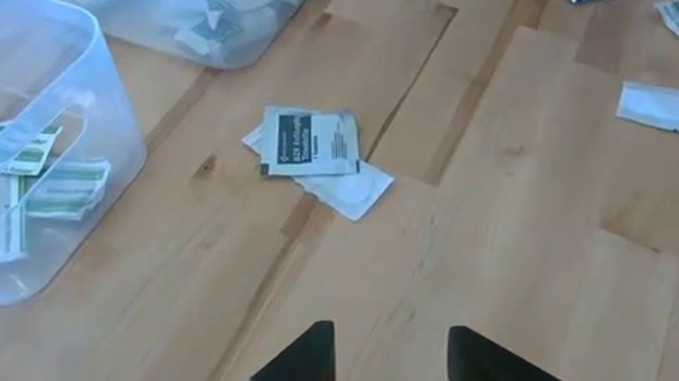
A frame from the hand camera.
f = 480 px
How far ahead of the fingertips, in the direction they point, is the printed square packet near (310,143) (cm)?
19.1
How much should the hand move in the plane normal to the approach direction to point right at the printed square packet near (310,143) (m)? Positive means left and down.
[0.036, -0.025]
